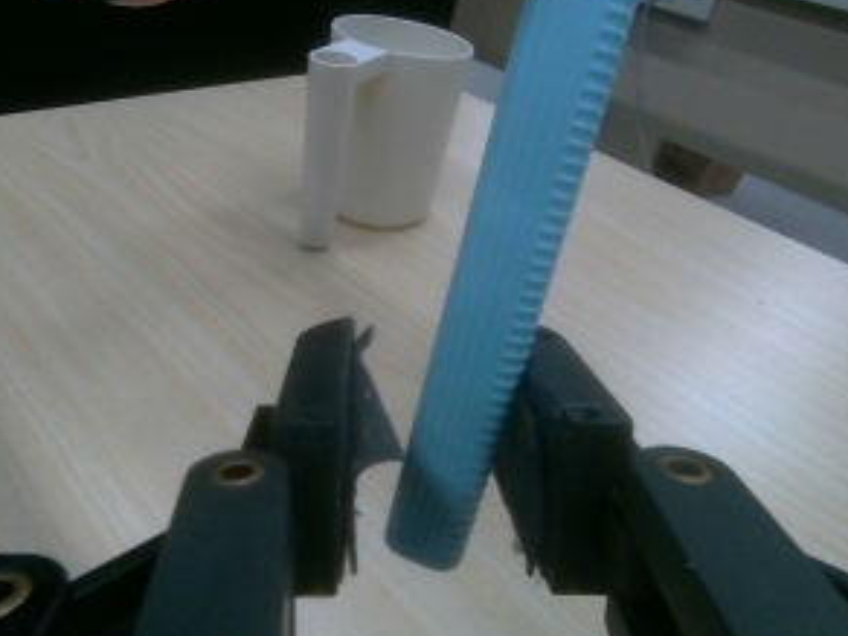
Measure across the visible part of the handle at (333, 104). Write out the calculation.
Physical span ~ 8.0 cm
Endpoints: (302, 206), (353, 42)
Span in the image = sqrt((353 - 302)**2 + (206 - 42)**2) = 172 px
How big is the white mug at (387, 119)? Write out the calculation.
Physical span ~ 11.5 cm
Endpoints: (382, 225), (392, 19)
Span in the image = sqrt((392 - 382)**2 + (225 - 19)**2) = 206 px
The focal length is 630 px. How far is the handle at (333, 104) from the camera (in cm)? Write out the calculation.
Depth = focal length * physical span / span in the image = 630 * 8.0 / 172 = 29.3 cm
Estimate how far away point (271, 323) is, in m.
0.28
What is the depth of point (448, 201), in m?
0.40
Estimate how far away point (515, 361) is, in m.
0.09
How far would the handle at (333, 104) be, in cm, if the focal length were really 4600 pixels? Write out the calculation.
Depth = focal length * physical span / span in the image = 4600 * 8.0 / 172 = 214.0 cm
